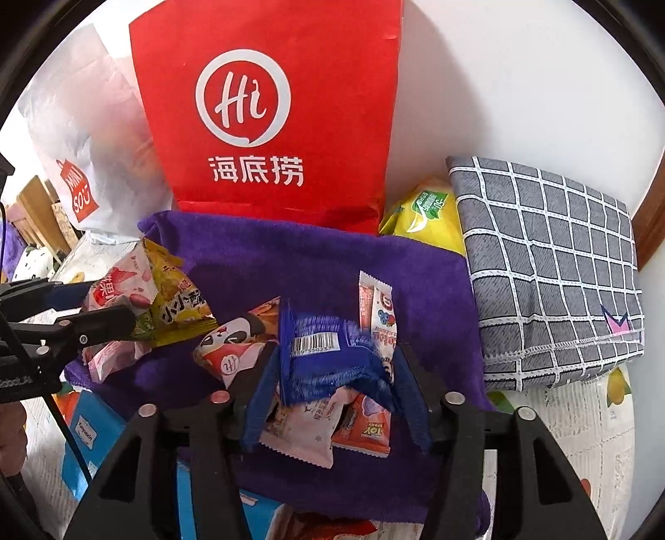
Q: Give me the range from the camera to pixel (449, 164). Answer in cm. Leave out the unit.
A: 23.1
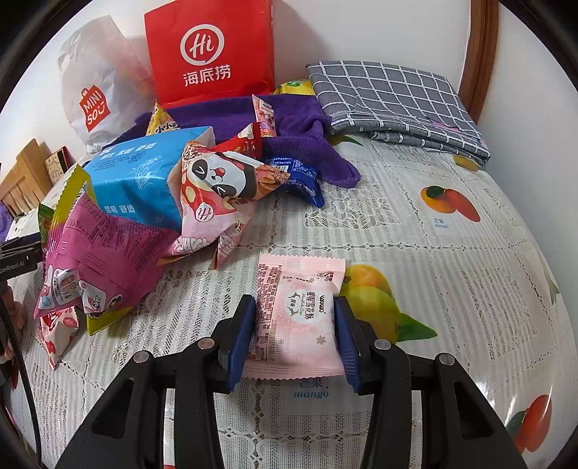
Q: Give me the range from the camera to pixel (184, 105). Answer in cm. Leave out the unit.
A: 32.3
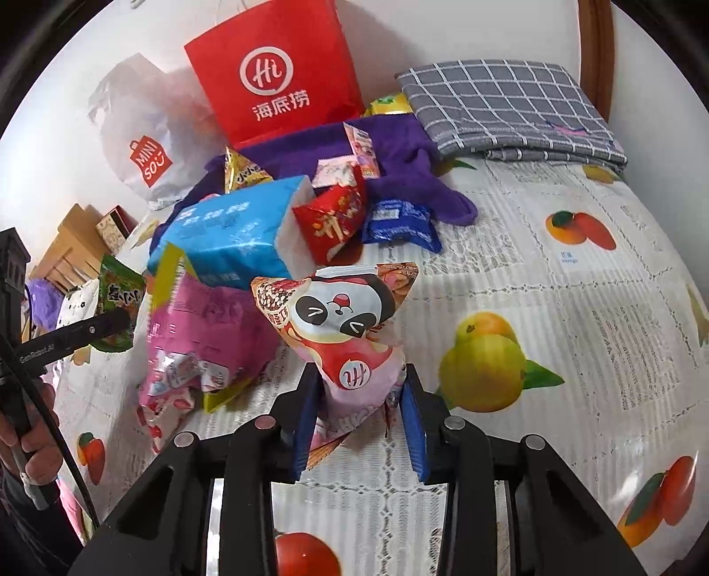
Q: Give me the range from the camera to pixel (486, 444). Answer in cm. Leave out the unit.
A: 6.5
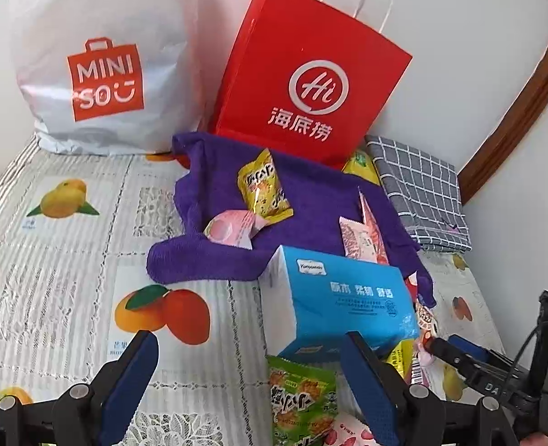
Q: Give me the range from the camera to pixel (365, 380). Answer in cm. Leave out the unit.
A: 8.2
